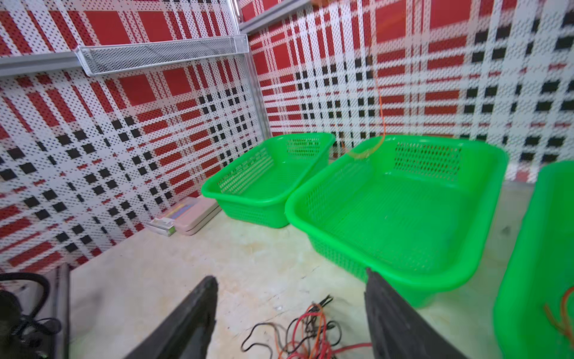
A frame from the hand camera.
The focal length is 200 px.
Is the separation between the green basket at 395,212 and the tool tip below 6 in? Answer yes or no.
No
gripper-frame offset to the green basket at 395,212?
8.6 in right, then 6.3 in down, then 11.0 in forward
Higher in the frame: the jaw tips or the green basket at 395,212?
The green basket at 395,212
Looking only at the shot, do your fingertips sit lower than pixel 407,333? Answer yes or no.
No
